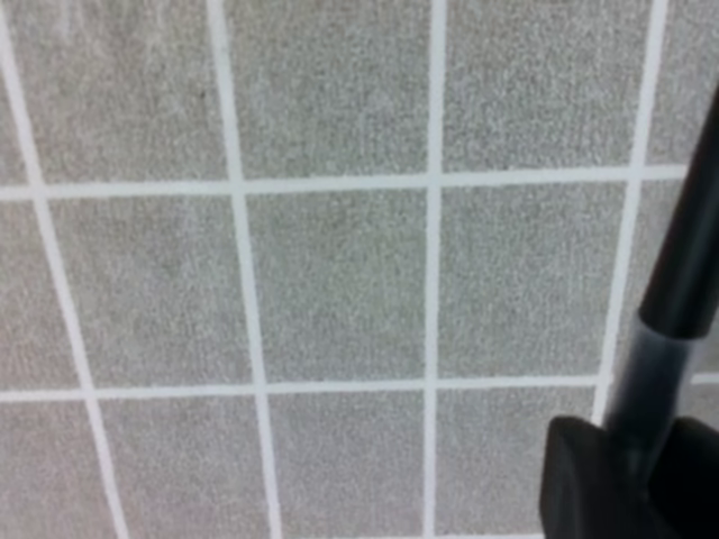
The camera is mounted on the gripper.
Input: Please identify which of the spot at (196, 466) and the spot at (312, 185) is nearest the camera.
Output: The spot at (312, 185).
